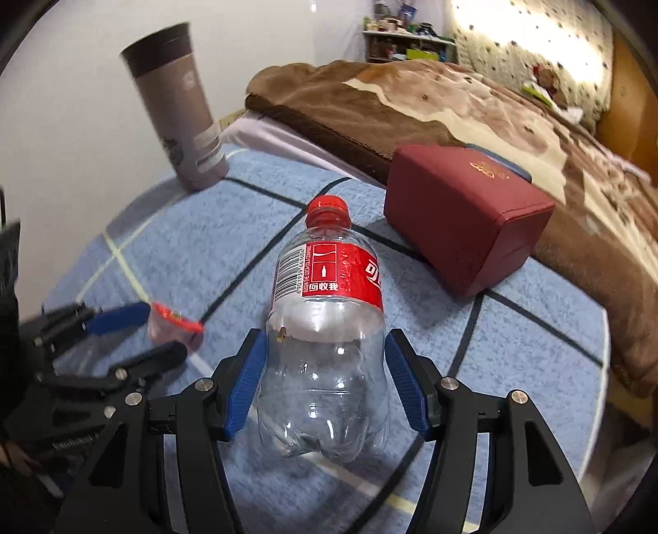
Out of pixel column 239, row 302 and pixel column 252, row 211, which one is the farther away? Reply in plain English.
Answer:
Comparing pixel column 252, row 211 and pixel column 239, row 302, the more distant object is pixel column 252, row 211.
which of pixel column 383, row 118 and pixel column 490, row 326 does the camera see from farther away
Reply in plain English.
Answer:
Of pixel column 383, row 118 and pixel column 490, row 326, the one farther from the camera is pixel column 383, row 118.
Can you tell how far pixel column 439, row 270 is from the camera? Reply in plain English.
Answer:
From where the picture was taken, pixel column 439, row 270 is about 6.9 inches away.
